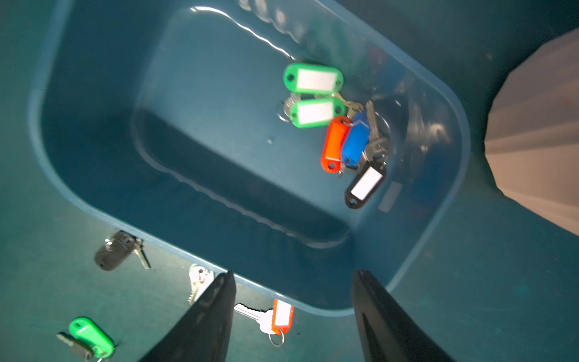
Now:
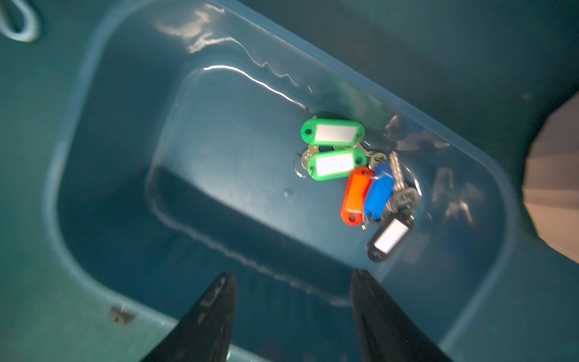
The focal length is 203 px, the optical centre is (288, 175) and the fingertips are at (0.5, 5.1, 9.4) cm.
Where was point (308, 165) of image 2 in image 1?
[291, 112]
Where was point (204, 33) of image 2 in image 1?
out of view
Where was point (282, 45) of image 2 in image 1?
out of view
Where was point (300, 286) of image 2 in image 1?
[281, 229]
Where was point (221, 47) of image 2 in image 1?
out of view
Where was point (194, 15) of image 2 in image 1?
out of view
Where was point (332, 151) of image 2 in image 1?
[313, 100]
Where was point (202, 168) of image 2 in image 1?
[186, 112]
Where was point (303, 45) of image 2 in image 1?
out of view
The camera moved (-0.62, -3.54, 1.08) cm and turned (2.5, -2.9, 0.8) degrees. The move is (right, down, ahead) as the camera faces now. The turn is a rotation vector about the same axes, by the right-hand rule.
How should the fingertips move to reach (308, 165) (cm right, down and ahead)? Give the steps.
In image 1: (291, 112)
Lens distortion: small, but non-square pixels can throw off triangulation
Depth by eye: about 16.5 cm
Right of the camera = (x - centre x) * depth / focal length = (308 - 288) * 16.5 / 203 = 1.6 cm
Down from the camera = (y - centre y) * depth / focal length = (165 - 175) * 16.5 / 203 = -0.8 cm
Offset = (right, down, depth) - fingertips = (1.6, -0.8, 16.5) - (0.5, 5.1, 9.4) = (1.1, -5.9, 7.1) cm
If I closed now, would that point be between the fingertips? no
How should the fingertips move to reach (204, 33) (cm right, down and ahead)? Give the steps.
In image 1: out of view, so can't triangulate
Depth by eye: about 12.6 cm
Right of the camera: about -5.2 cm
Down from the camera: about -8.2 cm
Offset = (right, down, depth) - fingertips = (-5.2, -8.2, 12.6) - (0.5, 5.1, 9.4) = (-5.7, -13.3, 3.2) cm
If I closed now, would that point be between the fingertips? no
